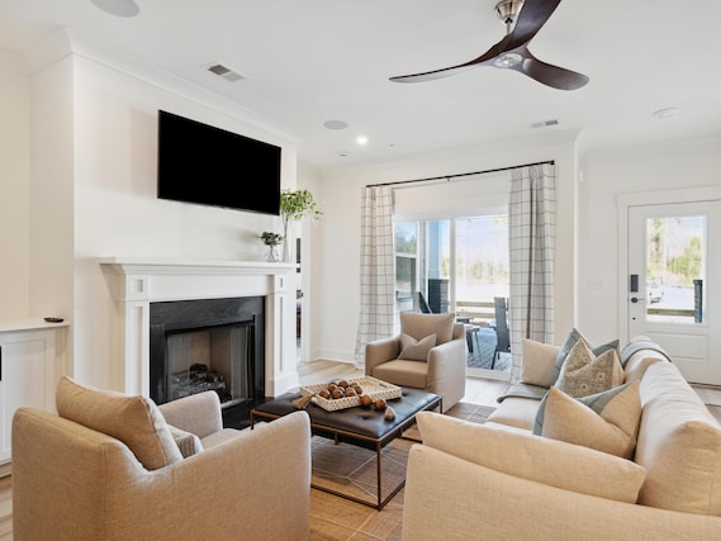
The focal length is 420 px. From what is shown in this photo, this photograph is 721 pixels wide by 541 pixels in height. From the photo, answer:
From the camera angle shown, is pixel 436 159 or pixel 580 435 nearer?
pixel 580 435

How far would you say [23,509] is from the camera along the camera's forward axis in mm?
1517

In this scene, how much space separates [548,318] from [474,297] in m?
1.01

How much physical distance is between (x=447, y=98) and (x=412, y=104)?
0.32 meters

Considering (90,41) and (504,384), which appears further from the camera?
(504,384)

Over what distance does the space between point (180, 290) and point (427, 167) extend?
3325 millimetres

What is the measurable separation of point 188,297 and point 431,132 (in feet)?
9.63

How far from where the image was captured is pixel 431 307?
550 cm

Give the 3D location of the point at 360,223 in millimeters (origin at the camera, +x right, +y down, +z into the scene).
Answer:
(7, -642, 5699)

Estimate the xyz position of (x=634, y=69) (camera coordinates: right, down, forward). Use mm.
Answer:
(2050, -1508, 3037)

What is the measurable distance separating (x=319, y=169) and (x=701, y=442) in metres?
5.52

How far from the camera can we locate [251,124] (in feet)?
13.2

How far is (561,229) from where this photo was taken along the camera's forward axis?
439 centimetres

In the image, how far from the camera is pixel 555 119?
4029 millimetres

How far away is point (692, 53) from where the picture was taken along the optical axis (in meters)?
2.80

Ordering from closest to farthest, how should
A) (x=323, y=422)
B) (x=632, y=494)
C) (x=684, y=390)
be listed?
(x=632, y=494), (x=684, y=390), (x=323, y=422)

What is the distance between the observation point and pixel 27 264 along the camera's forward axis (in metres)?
3.12

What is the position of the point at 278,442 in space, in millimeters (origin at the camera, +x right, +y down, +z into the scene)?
(-328, 691, 1685)

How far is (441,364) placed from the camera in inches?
138

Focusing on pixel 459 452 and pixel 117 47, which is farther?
pixel 117 47

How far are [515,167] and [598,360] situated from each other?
2944 mm

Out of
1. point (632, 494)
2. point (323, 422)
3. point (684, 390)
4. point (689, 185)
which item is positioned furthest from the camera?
point (689, 185)

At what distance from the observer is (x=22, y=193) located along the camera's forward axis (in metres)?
3.12
